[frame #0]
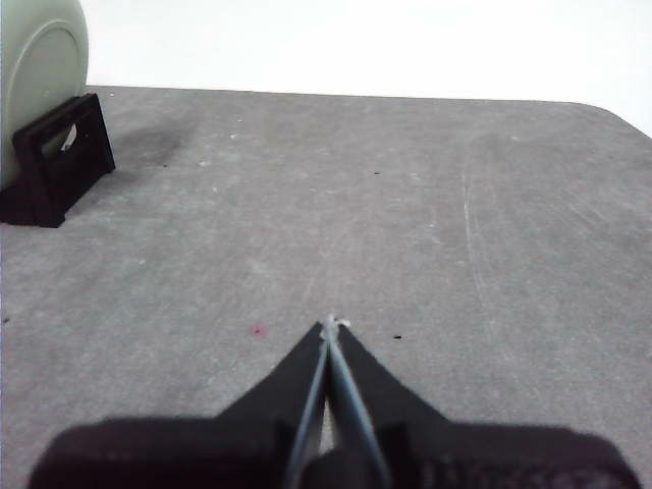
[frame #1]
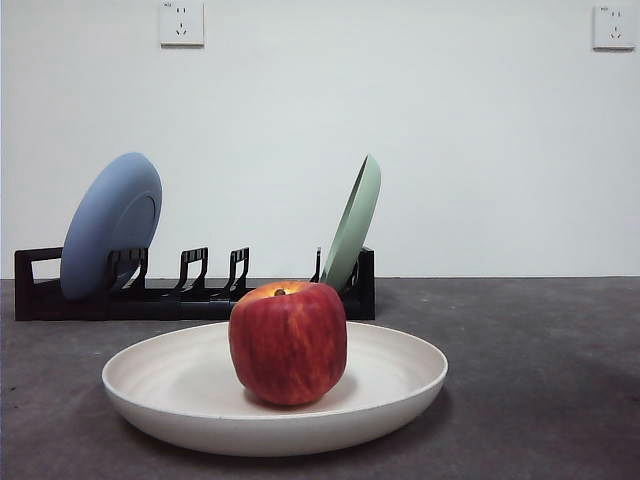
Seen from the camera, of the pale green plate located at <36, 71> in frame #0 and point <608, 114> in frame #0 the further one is point <608, 114> in frame #0.
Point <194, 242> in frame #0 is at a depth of 14.6 inches.
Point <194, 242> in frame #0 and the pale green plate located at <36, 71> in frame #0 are 6.8 inches apart.
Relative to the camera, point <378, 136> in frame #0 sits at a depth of 23.0 inches.
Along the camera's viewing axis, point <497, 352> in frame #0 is 11.1 inches out.
